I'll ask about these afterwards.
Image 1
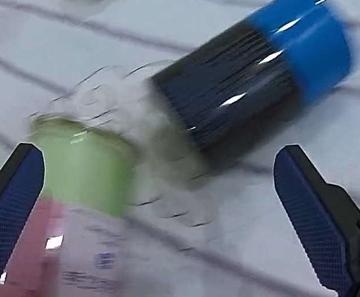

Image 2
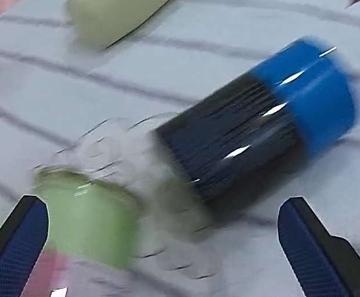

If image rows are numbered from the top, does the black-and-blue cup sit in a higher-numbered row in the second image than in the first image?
yes
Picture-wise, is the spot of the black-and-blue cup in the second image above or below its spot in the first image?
below
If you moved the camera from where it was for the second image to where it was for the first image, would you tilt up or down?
down
